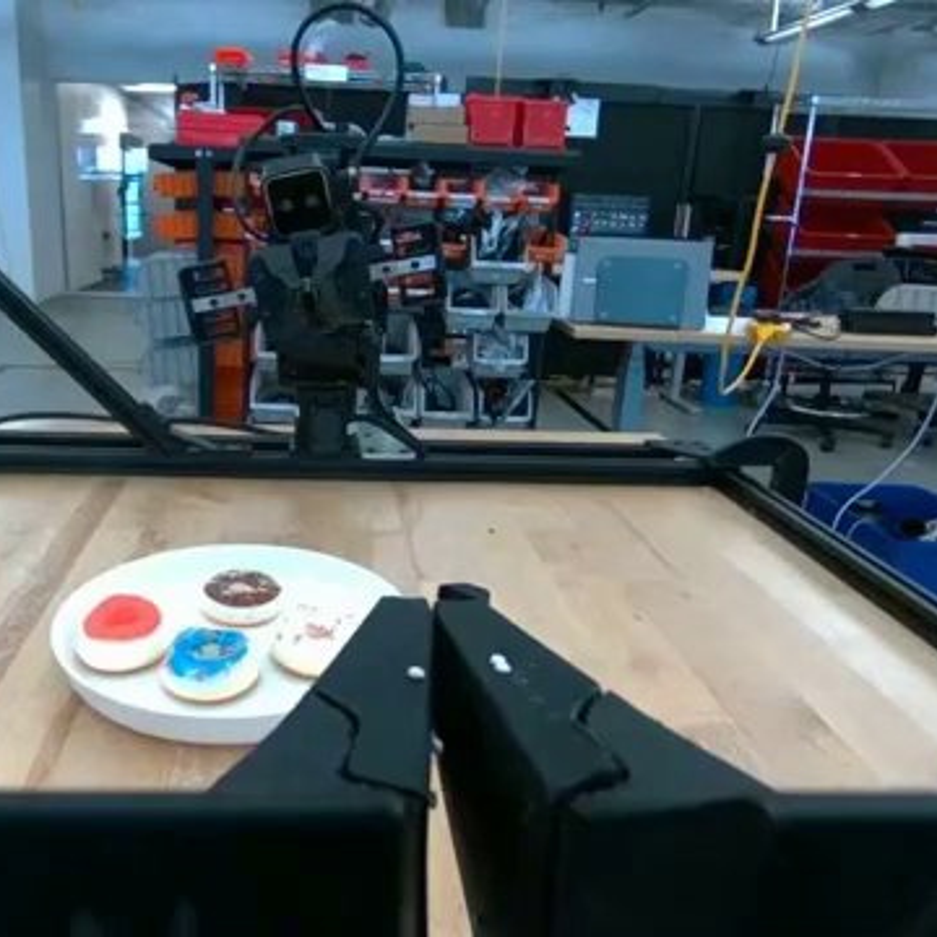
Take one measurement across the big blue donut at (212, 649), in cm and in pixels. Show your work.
Physical size ≈ 3.9 cm
Edge pixels: (170, 654), (245, 654)
Apparent size = 245 − 170 = 75 px
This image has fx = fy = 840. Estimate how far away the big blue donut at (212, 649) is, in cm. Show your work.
Distance from the camera = focal length × physical size / apparent size = 840 × 3.9 / 75 = 43.7 cm
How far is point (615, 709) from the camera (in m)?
0.07
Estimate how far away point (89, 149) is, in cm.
473.4
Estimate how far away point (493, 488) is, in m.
0.75
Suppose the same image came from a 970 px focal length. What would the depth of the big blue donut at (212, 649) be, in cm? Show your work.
Distance from the camera = focal length × physical size / apparent size = 970 × 3.9 / 75 = 50.4 cm
